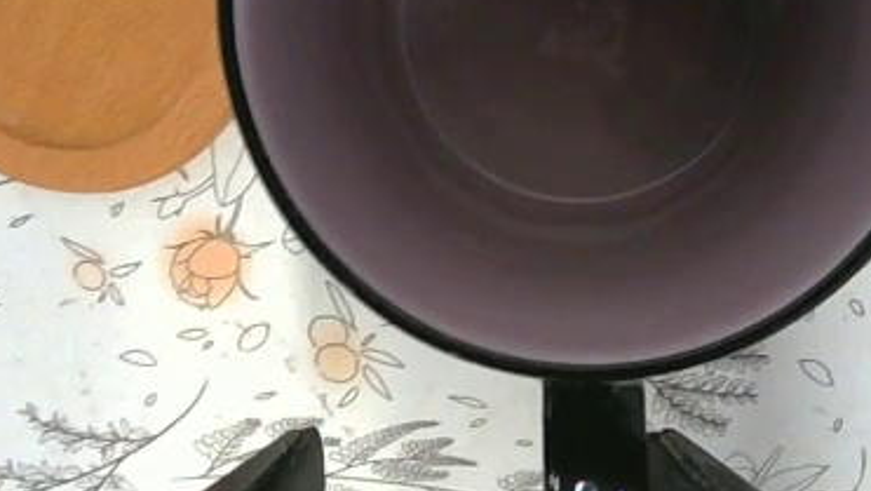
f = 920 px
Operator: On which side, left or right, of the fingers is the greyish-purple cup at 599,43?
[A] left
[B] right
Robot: B
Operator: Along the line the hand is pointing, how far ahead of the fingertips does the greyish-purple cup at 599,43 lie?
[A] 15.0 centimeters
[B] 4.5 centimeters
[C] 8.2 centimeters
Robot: C
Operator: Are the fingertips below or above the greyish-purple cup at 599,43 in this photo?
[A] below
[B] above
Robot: A
